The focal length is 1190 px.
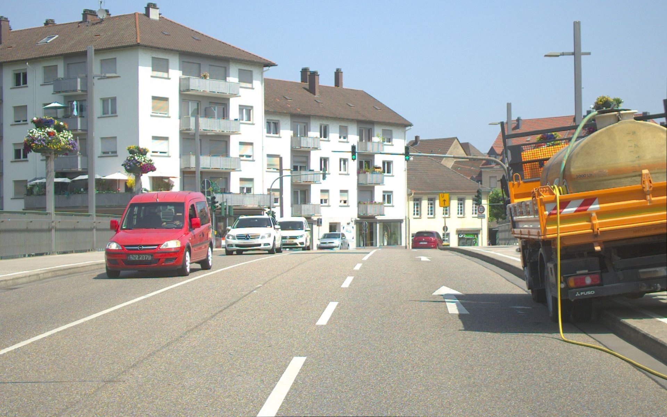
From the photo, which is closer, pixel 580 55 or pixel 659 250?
pixel 659 250

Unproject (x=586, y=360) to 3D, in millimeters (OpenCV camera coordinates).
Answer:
(2348, 1428, 10946)

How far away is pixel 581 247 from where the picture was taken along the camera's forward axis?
13264 mm

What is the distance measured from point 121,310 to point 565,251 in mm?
6158

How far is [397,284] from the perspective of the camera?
2080 cm

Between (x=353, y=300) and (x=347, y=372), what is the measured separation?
7169mm

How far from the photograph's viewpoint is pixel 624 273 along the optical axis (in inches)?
512

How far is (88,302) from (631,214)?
8.32m

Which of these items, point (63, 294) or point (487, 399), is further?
point (63, 294)

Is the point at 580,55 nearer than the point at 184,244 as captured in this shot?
No

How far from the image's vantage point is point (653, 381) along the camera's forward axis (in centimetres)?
972

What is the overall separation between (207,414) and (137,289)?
39.0 feet

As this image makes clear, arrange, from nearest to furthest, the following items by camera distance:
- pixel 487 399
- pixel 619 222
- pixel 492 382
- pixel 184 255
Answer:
pixel 487 399 → pixel 492 382 → pixel 619 222 → pixel 184 255

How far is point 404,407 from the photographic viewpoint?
8508 mm

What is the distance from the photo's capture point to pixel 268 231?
42.7 meters

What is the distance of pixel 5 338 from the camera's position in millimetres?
12968

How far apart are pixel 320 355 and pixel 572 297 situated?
3.34 metres

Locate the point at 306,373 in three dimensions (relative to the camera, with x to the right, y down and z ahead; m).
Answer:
(-0.21, 1.42, 10.09)

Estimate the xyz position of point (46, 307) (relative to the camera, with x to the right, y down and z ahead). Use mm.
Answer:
(-4000, 1442, 16704)

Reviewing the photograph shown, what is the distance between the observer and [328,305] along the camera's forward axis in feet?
53.4

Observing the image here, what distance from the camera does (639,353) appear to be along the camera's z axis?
11498mm

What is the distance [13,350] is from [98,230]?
2880cm

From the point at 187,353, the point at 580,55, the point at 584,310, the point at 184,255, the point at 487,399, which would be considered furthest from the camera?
the point at 580,55
